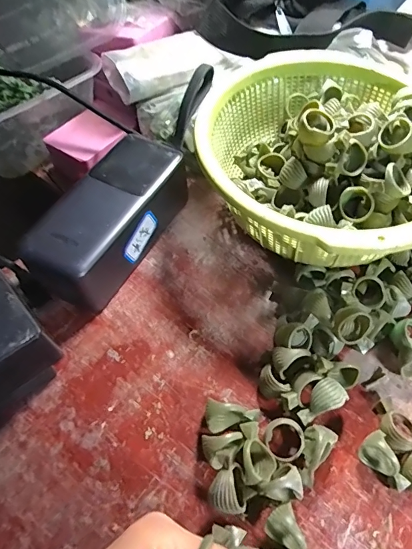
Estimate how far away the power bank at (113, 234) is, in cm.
30.5
